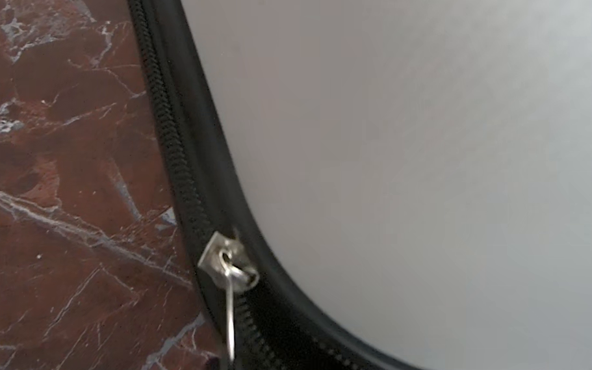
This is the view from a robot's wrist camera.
depth separation pixel (x=1, y=319) to pixel (x=3, y=22):
6.0 centimeters
farther target (pixel (x=13, y=121), pixel (x=89, y=324)):
pixel (x=13, y=121)
nearer to lens (pixel (x=103, y=253) / pixel (x=17, y=9)):
pixel (x=103, y=253)
